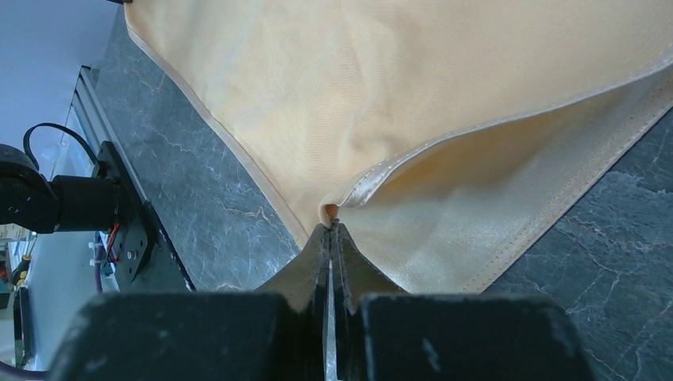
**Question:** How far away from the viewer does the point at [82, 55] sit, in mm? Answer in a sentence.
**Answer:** Seen from the camera, the point at [82, 55] lies at a depth of 565 mm.

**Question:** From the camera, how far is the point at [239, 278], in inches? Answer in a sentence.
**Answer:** Along the camera's viewing axis, the point at [239, 278] is 11 in out.

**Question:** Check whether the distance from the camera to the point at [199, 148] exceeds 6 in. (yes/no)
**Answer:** Yes.

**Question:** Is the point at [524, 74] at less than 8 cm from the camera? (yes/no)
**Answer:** No.

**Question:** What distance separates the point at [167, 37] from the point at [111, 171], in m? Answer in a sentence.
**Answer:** The vector from the point at [167, 37] to the point at [111, 171] has a length of 0.19 m.

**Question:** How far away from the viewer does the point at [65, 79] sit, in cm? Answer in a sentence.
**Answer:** From where the picture was taken, the point at [65, 79] is about 57 cm away.

